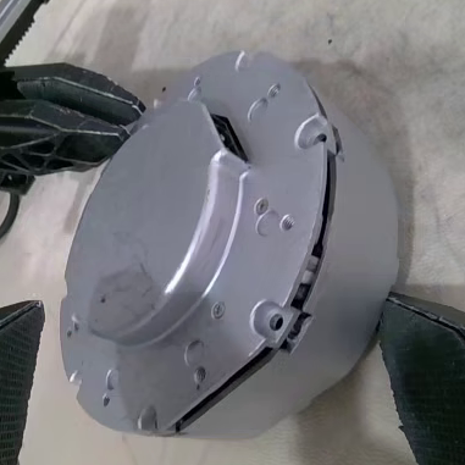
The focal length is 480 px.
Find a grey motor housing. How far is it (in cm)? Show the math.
Pixel: (232, 271)
Opposite edges: (164, 434), (304, 80)
Size in the image = √((304 − 164)² + (434 − 80)²) = 381 px
Real size ≈ 7.4 cm
Distance from the camera = focal length × real size / size in the image = 480 × 7.4 / 381 = 9.3 cm
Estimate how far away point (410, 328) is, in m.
0.082
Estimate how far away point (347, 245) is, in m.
0.085
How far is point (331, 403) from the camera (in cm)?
10.7
